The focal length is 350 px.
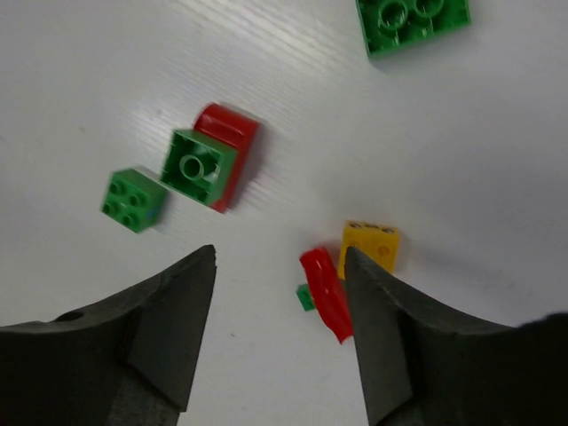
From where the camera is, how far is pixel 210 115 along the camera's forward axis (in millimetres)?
202

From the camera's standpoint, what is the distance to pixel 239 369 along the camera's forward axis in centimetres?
27.0

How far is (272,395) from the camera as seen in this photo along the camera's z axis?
0.269 meters

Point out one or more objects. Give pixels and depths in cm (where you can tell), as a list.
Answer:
- small green lego (133, 200): 22.9 cm
- yellow lego (370, 248)
- red lego (326, 293): 20.9 cm

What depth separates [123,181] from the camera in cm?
22.7

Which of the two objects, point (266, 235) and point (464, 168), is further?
point (266, 235)

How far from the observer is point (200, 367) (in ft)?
0.914

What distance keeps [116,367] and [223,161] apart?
5.00 inches

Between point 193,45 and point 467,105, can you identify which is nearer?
point 467,105

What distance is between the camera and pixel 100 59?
0.227 meters

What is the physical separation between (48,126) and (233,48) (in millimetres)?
154

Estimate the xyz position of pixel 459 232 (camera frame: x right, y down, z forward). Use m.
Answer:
(0.099, 0.012, 0.203)

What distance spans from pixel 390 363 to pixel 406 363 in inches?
0.45

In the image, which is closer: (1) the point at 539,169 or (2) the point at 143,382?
(2) the point at 143,382

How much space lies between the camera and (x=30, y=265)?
0.961 ft

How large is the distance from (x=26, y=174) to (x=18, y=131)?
0.032m

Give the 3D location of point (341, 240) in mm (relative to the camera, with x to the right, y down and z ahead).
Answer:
(32, 19, 222)

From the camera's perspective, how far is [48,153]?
25.7 centimetres
